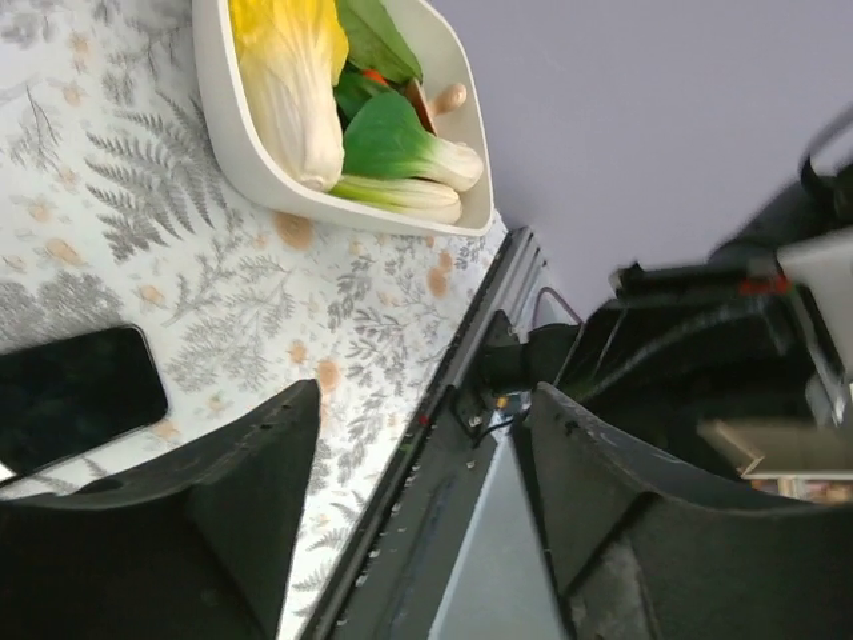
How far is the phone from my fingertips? about 26.8cm
